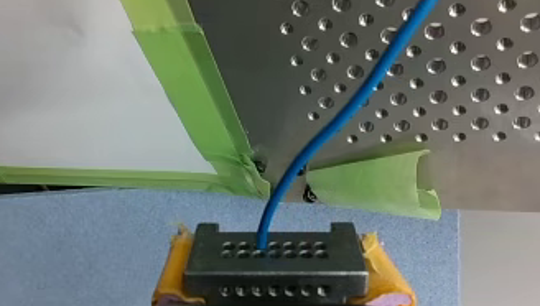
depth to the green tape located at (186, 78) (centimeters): 30.8
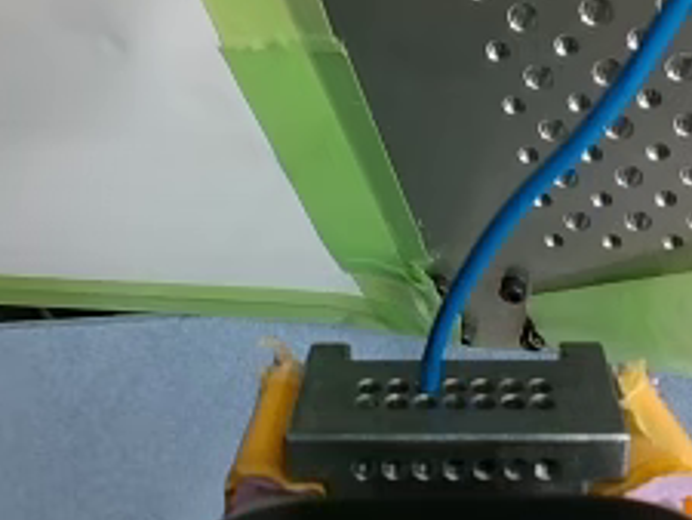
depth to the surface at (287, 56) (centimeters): 29.7
